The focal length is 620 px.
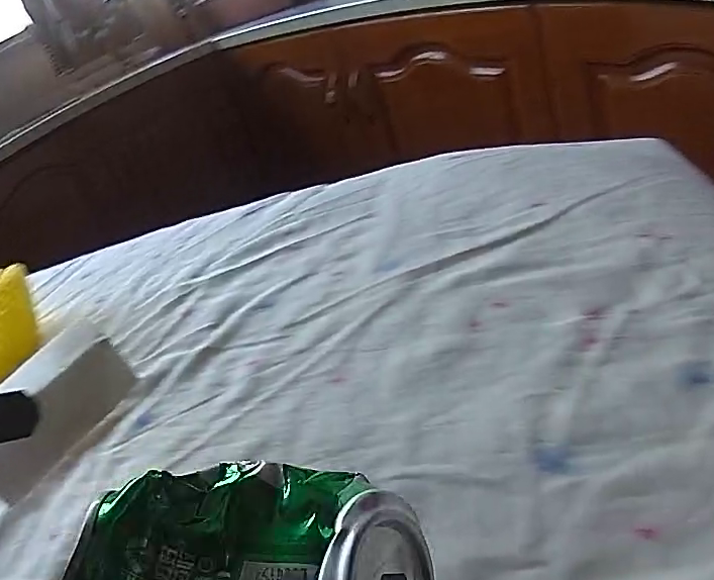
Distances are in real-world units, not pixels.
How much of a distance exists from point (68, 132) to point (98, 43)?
43.9 centimetres

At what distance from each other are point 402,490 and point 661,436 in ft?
0.304

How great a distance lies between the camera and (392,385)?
260 millimetres

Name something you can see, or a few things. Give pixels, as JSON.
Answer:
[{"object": "crushed green can", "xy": [204, 574]}]

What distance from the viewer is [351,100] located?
3.739 feet

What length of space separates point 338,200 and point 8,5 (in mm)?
1712

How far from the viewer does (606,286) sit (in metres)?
0.279

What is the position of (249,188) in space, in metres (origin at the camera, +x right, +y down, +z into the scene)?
(-0.248, -0.246, 1.471)

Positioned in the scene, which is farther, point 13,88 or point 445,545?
point 13,88

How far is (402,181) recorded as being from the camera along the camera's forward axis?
0.459 m

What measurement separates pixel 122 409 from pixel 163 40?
1568 millimetres

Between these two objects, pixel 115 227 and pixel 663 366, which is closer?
pixel 663 366

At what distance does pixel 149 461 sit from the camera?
0.262m

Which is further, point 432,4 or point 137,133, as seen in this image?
point 137,133

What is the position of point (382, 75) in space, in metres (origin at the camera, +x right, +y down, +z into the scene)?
(0.044, -0.375, 1.049)

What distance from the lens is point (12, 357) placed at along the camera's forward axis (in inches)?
14.22

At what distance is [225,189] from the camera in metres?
1.438

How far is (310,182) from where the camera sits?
1.363 metres
